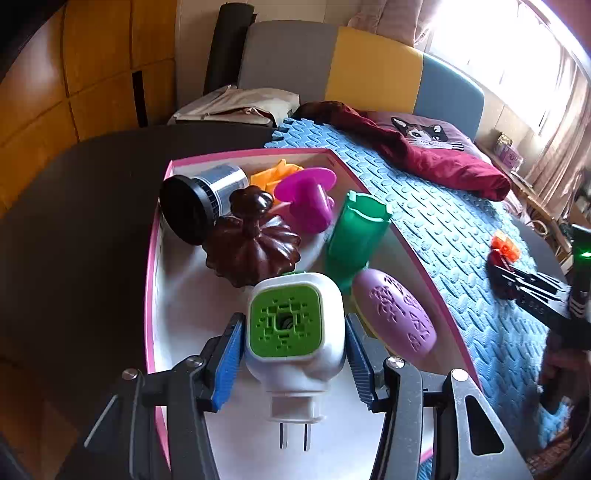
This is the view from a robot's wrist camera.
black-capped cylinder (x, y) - (200, 207)
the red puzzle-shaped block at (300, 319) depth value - Not in frame.
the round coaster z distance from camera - Not found.
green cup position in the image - (355, 236)
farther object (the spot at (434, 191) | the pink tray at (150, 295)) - The spot at (434, 191).
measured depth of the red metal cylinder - Can't see any red metal cylinder.
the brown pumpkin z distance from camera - 0.128 m.
